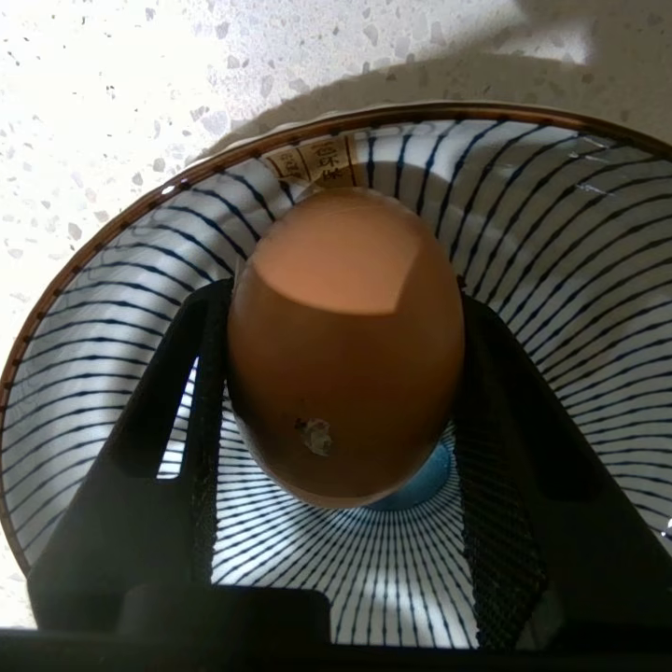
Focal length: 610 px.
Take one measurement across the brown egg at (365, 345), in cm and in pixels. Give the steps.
Physical size ≈ 4.0 cm
Edge pixels: (229, 357), (464, 337)
Size in pixels = √((464 − 229)² + (357 − 337)²) = 236 px
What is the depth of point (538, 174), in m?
0.120
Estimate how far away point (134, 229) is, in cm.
13.2
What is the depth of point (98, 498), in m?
0.075
